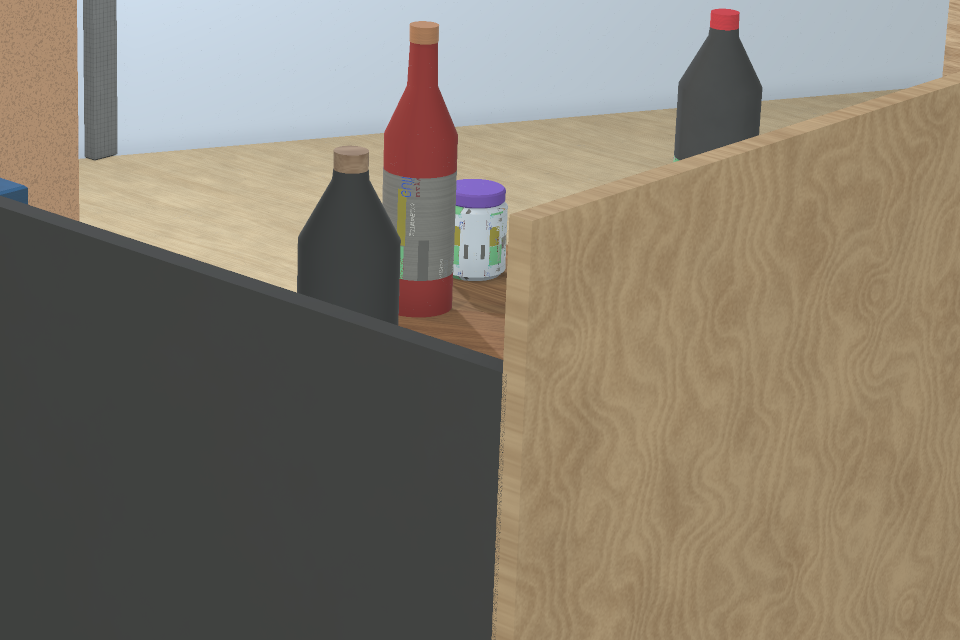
> What's the distance from my viewpoint to point (413,27)?
2.83 meters
> What depth does the camera see the jar at (480,230) at?
3.01 meters
> Is the distance from the camera to point (334,297) greater than the distance to the bottle at (422,181)? Reply YES or NO.
NO
